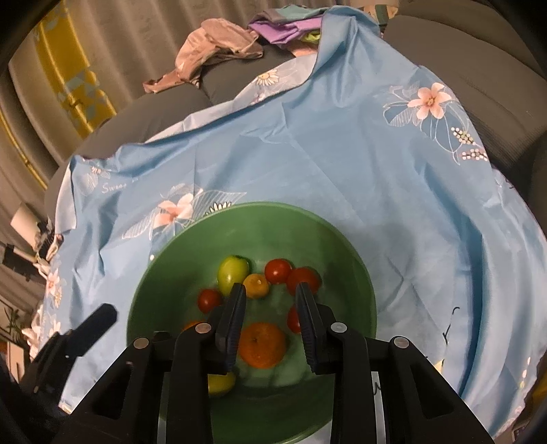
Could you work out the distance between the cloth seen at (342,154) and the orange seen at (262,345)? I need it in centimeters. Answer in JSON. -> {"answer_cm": 31.4}
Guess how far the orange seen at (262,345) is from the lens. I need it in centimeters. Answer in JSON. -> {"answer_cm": 15.3}
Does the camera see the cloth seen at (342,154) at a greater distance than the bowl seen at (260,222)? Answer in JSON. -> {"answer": true}
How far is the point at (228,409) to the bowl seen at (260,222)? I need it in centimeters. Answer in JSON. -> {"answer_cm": 18.2}
